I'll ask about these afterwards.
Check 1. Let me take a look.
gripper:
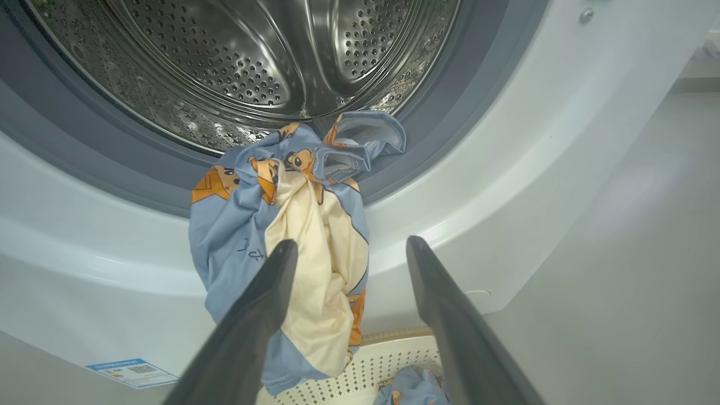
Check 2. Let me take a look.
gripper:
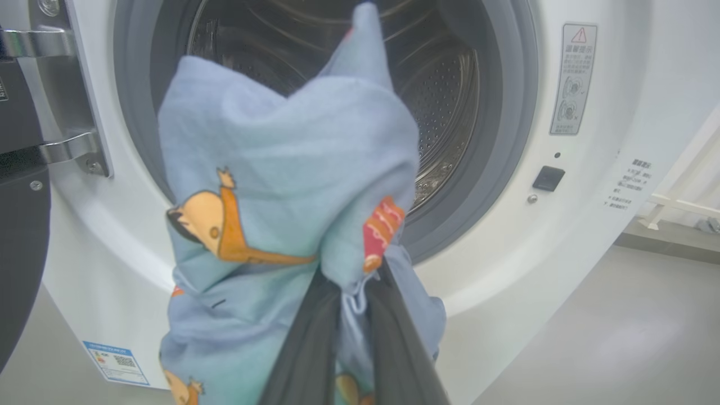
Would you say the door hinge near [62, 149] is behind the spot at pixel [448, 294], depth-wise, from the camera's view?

nope

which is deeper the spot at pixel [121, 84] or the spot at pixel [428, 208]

spot at pixel [428, 208]

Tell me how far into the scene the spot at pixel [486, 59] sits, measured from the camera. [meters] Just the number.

0.209

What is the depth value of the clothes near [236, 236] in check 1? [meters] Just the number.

0.184

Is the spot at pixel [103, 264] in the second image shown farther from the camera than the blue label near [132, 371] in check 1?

nope

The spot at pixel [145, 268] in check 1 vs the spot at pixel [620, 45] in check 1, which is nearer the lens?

spot at pixel [620, 45] in check 1

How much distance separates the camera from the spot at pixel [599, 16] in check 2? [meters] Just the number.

0.175

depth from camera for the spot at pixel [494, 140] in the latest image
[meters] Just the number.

0.228

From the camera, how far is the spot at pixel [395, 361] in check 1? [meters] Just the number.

0.353

